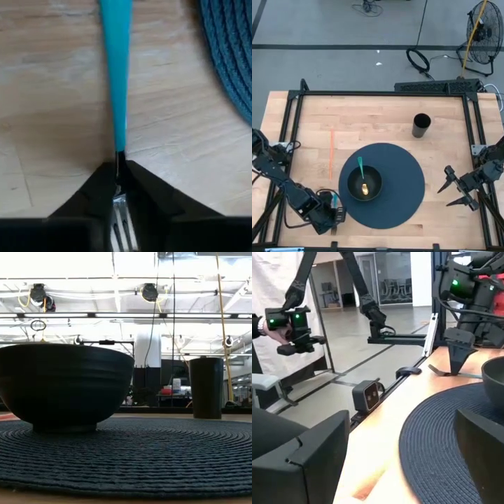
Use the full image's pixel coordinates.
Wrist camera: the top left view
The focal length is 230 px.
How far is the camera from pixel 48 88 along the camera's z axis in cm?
6.2

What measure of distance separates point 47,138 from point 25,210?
31mm

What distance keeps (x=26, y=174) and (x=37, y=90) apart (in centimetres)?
2.9

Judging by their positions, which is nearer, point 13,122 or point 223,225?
point 223,225

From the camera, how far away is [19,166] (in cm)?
6.8

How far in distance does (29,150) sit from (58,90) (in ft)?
0.069

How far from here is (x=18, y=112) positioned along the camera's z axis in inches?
2.43

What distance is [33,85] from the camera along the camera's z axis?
0.197ft

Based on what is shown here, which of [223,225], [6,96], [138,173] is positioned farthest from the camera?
[138,173]

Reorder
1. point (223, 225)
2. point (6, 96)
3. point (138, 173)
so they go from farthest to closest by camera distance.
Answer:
point (138, 173), point (6, 96), point (223, 225)

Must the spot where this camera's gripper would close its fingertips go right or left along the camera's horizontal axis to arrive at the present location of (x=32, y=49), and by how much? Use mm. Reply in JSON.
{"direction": "left", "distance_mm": 18}

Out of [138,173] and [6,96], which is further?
[138,173]

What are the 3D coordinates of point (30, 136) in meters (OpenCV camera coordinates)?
(-0.029, 0.003, 0.066)

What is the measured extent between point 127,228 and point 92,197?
4.7 centimetres

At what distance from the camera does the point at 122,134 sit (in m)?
0.087

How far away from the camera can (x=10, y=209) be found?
77 mm

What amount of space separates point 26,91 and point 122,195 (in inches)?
2.41

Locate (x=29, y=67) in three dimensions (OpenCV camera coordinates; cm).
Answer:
(-2.6, -1.6, 5.8)

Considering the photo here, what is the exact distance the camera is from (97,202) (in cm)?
6.5

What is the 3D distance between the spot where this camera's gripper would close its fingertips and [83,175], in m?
0.029

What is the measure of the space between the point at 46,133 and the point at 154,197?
0.039 meters

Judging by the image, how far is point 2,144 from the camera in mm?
64

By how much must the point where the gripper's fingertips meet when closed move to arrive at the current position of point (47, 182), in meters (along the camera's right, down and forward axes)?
(-0.022, 0.000, -0.033)

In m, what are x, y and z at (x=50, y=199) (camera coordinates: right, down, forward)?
(-0.028, 0.027, 0.081)

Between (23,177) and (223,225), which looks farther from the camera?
(23,177)

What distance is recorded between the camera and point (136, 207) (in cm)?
8.4
